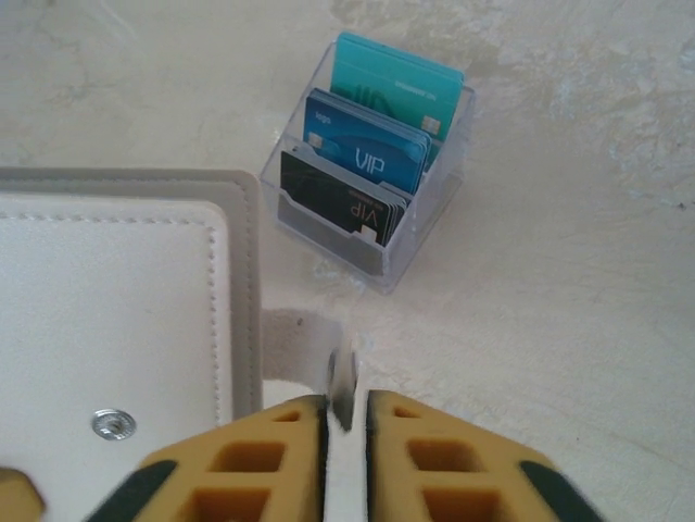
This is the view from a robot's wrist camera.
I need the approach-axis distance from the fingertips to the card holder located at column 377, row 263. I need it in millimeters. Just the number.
160

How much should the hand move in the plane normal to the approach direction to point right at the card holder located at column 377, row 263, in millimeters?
right 17 / down 46

